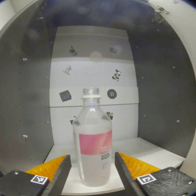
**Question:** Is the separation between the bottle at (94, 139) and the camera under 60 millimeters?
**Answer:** no

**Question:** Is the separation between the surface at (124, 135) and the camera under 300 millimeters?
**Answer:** no

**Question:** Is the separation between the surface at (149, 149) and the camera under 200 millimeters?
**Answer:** no

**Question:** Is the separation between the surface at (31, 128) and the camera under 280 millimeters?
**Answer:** yes

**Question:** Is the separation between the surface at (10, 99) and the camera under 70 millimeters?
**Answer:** no

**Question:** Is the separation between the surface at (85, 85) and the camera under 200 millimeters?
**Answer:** no

